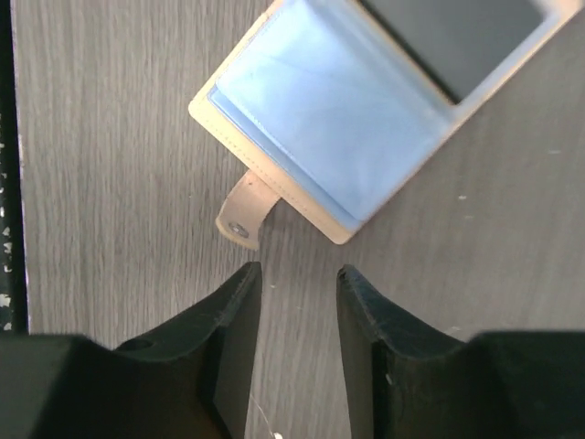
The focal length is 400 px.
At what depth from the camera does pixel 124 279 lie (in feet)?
0.709

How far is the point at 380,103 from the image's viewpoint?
0.600ft

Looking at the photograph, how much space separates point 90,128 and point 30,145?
32mm

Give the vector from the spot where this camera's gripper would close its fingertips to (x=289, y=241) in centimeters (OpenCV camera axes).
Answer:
(-0.3, -0.8, 6.1)

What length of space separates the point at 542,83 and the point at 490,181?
52 mm

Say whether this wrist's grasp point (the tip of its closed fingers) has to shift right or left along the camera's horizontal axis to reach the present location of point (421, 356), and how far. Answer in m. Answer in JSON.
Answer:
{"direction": "right", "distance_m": 0.020}

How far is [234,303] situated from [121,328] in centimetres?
15.1

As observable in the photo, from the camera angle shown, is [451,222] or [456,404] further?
[451,222]

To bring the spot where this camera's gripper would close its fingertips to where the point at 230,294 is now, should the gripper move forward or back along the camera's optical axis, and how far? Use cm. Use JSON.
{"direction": "back", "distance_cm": 4.0}

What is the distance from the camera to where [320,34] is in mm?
176

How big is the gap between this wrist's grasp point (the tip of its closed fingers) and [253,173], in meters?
0.069

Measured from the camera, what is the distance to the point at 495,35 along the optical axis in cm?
17.7

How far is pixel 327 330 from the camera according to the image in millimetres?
223

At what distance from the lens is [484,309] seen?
0.219 meters

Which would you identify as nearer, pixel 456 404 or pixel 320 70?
pixel 456 404

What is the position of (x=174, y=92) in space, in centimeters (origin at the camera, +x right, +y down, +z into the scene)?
(-5.7, -6.1, 19.2)

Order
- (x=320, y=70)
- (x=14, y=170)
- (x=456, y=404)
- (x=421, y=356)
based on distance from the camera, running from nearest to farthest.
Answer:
(x=456, y=404) < (x=421, y=356) < (x=320, y=70) < (x=14, y=170)

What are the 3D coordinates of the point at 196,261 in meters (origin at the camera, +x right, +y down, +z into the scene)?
(-0.051, 0.022, 0.213)

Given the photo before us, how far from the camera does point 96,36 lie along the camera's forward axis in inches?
7.30

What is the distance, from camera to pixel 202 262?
21.3cm

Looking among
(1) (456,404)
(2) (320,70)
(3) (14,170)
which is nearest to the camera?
(1) (456,404)

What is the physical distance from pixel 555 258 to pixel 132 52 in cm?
24.2

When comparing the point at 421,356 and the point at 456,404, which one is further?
the point at 421,356

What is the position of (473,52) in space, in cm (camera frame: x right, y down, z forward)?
(8.3, -7.6, 17.8)

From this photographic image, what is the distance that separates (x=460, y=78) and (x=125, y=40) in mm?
156

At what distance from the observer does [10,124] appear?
19.6 centimetres

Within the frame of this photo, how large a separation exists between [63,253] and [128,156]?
0.213 ft
